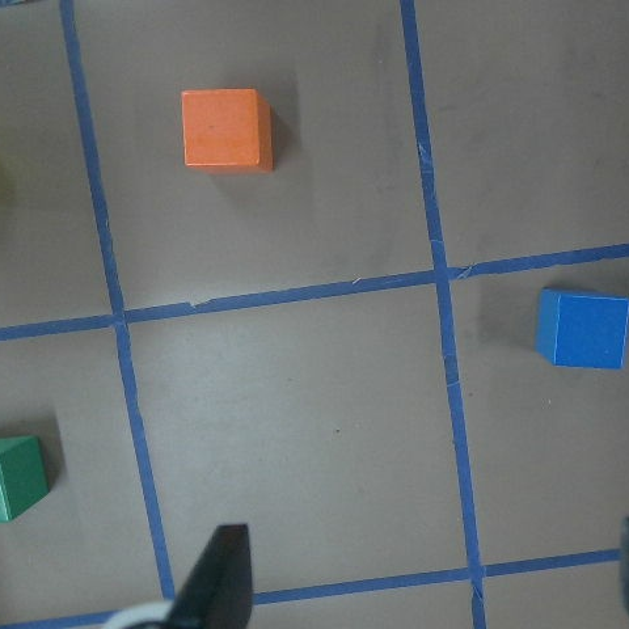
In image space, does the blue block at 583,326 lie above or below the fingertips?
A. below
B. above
B
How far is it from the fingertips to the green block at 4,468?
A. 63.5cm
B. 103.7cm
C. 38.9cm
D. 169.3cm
C
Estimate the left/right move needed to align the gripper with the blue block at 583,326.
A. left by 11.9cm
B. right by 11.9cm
B
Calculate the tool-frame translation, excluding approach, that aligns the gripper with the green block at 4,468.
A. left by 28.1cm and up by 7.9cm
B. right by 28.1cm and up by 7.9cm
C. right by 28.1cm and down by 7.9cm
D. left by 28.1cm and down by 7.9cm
D
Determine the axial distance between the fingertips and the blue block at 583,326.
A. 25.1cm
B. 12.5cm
A
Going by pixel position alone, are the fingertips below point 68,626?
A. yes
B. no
B
